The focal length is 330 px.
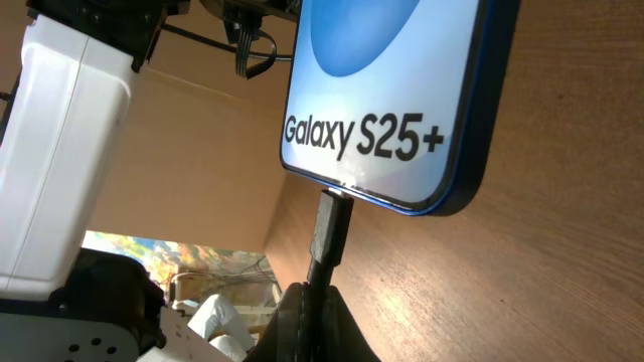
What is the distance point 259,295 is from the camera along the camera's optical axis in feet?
8.086

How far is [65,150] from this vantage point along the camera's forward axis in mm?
202

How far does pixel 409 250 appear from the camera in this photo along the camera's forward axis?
0.449 m

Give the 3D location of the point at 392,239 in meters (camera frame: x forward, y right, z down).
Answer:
(0.479, 0.108, 0.088)

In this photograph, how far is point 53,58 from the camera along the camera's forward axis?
184 millimetres

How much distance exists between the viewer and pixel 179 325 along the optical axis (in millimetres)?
317

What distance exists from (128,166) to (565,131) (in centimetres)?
80.5

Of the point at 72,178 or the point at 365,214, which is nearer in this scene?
the point at 72,178

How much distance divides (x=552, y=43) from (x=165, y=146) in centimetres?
74.0

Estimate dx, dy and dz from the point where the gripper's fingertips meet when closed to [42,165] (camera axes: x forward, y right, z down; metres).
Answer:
(0.105, -0.171, -0.044)

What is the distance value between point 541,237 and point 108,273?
39.1 cm

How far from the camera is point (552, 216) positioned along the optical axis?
0.984ft

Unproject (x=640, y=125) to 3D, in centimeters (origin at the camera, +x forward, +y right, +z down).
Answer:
(25.8, 25.6, -4.4)

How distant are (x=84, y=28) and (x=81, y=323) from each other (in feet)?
0.634

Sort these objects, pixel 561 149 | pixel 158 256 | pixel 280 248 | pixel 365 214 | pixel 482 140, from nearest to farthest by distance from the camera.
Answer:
1. pixel 482 140
2. pixel 561 149
3. pixel 365 214
4. pixel 280 248
5. pixel 158 256

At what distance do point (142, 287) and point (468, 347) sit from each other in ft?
1.097

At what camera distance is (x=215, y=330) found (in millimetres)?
1614

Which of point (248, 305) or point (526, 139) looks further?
point (248, 305)

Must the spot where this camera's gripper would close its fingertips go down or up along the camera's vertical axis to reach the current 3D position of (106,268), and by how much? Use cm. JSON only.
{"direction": "down", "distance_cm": 4.3}

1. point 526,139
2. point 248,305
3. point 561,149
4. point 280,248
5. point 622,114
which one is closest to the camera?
point 622,114

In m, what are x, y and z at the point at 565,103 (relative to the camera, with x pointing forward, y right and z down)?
(0.311, 0.236, -0.074)

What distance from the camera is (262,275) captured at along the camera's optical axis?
2.445 metres

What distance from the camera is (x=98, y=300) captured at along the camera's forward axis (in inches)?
9.71

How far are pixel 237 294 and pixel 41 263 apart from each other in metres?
2.353

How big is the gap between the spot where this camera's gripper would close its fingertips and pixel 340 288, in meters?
0.500

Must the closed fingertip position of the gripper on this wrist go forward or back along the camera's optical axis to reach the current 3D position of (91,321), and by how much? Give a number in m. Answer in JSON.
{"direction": "forward", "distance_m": 0.133}

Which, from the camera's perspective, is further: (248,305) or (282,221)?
(248,305)
